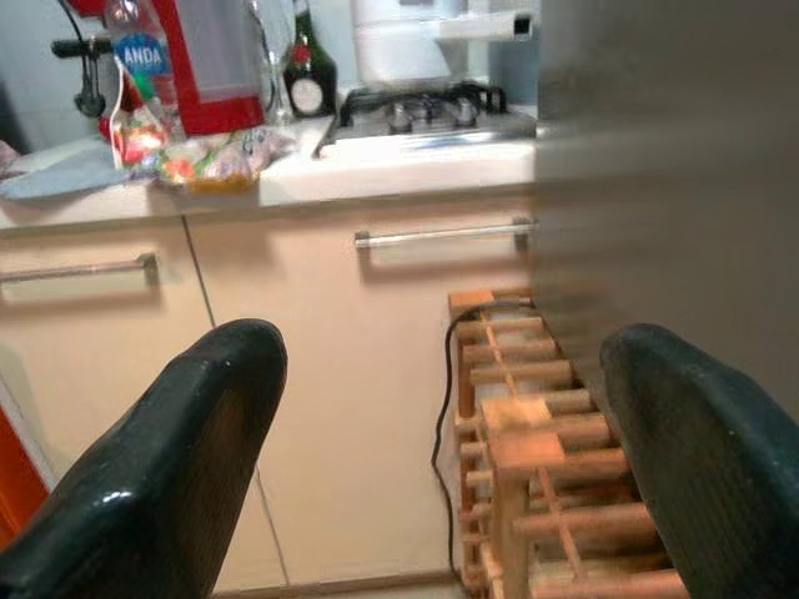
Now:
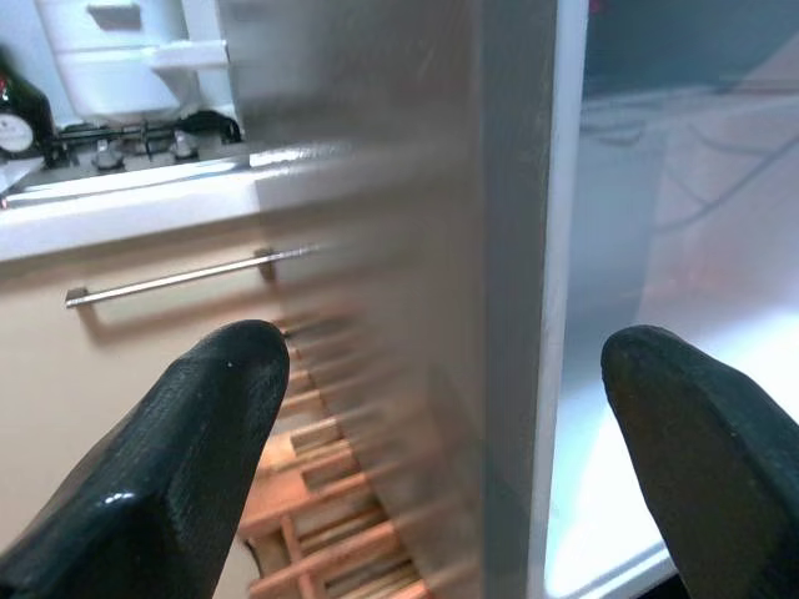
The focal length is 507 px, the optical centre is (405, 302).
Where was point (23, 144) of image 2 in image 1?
[313, 105]
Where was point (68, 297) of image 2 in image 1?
[355, 237]
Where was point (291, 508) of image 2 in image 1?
[548, 464]
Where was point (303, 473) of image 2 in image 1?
[560, 435]
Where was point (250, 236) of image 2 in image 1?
[513, 204]
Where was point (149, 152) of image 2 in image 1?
[428, 117]
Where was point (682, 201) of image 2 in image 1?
out of view
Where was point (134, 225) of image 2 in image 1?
[418, 182]
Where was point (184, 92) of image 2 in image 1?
[455, 63]
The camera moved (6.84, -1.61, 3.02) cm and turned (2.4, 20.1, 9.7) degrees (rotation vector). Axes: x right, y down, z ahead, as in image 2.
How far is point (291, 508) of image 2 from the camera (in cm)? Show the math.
In image 1: (548, 464)
Lens distortion: small
With the camera's turn undone = (548, 464) rotated by (-2.4, -20.1, -9.7) degrees = (394, 469)
Parallax in x = 394 - 291 = 103 px
Pixels from centre = 394 - 405 = -11 px
Depth = (focal length × move right - pixels from centre × move ahead) / parallax = (507 × 6.84 - (-11) × 3.02) / 103 = (3467.88 - (-33.22)) / 103 = 3501.1 / 103 = 34.0 cm
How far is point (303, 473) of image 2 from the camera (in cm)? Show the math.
In image 1: (560, 435)
Lens distortion: small
With the camera's turn undone = (560, 435) rotated by (-2.4, -20.1, -9.7) degrees = (400, 439)
Parallax in x = 400 - 303 = 97 px
Pixels from centre = 400 - 405 = -5 px
Depth = (focal length × move right - pixels from centre × move ahead) / parallax = (507 × 6.84 - (-5) × 3.02) / 97 = (3467.88 - (-15.1)) / 97 = 3482.98 / 97 = 35.9 cm
